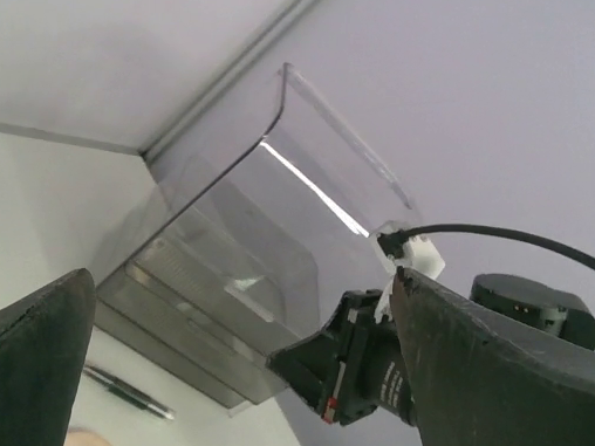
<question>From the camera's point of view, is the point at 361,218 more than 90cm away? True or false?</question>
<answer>False.</answer>
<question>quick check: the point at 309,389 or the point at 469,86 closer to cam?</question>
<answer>point at 309,389</answer>
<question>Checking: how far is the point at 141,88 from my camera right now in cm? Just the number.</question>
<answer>74.8</answer>
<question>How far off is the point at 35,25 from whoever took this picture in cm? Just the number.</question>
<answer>54.6</answer>
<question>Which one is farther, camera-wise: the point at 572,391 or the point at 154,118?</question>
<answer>point at 154,118</answer>
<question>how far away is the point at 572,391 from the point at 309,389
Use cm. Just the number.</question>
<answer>35.8</answer>
